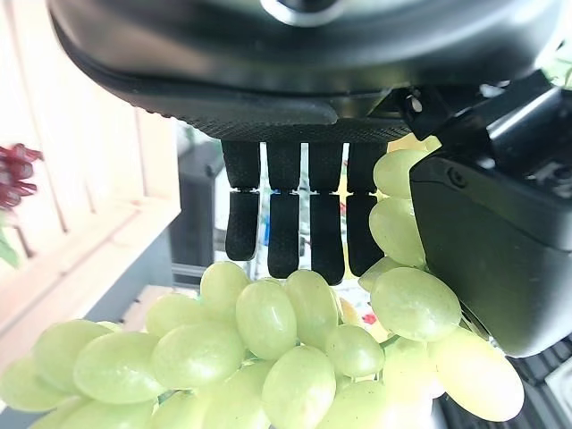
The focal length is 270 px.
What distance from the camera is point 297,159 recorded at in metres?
0.124

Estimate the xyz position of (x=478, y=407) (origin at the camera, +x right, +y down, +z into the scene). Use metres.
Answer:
(0.050, 0.052, 0.077)

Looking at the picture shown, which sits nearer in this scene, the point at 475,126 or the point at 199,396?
the point at 475,126

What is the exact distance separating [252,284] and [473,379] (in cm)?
7.1

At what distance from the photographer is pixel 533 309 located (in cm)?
6.3

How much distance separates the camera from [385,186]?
0.099 meters

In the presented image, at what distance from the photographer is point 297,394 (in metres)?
0.083

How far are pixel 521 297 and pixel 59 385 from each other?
0.427ft

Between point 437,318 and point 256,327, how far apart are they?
2.15 inches

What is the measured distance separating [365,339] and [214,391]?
0.174ft

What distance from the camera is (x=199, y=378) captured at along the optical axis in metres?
0.079

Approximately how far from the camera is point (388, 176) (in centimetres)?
9.7

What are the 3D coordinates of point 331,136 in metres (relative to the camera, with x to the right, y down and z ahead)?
(0.010, -0.029, 0.092)

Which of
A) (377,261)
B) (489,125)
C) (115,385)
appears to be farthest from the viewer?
(377,261)

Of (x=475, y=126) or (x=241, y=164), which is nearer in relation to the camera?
(x=475, y=126)

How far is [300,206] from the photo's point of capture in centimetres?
14.6

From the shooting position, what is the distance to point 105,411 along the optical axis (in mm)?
81

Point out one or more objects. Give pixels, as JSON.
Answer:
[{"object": "grapes", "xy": [267, 349]}]
